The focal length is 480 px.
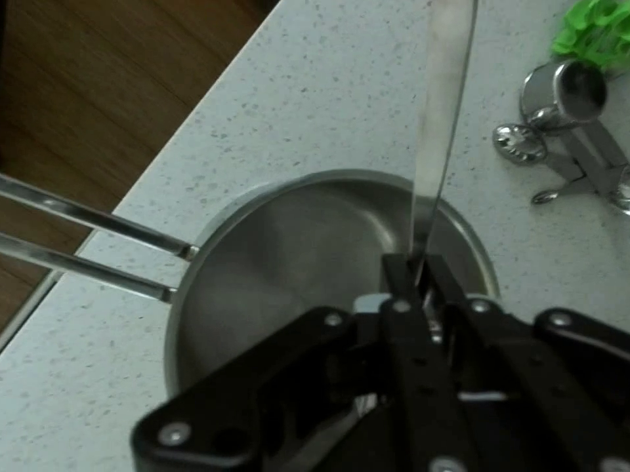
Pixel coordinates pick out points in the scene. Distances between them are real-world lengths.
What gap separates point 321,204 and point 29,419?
21.9cm

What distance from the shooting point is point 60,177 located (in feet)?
3.562

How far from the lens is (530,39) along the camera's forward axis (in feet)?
1.182

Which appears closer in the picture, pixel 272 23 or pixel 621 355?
pixel 621 355

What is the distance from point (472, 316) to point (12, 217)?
116.7 cm

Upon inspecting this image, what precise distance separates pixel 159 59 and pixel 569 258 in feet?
3.310

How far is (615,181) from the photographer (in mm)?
391

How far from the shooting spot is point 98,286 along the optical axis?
296 millimetres

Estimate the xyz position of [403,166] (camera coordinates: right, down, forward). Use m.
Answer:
(0.063, -0.050, 0.343)

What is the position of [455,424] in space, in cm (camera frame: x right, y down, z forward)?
(2.3, 3.1, 7.8)

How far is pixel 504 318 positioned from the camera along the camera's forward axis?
0.403 ft

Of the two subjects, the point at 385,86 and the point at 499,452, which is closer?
the point at 499,452

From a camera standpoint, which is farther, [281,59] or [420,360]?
[281,59]

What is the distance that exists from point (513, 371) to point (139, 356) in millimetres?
265

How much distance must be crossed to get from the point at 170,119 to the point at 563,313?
112.9 centimetres

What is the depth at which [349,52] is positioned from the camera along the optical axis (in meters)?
0.322

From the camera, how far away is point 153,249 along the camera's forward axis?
0.990ft

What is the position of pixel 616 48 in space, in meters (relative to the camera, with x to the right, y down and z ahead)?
(0.211, -0.131, 0.334)

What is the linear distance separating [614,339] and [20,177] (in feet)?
3.935

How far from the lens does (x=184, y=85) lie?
1.136 m

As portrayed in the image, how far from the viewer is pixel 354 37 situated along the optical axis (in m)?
0.321

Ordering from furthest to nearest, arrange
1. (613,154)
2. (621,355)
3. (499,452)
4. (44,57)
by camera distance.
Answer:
(44,57) → (613,154) → (621,355) → (499,452)

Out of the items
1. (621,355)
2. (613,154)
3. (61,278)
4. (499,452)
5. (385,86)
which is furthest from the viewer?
(613,154)
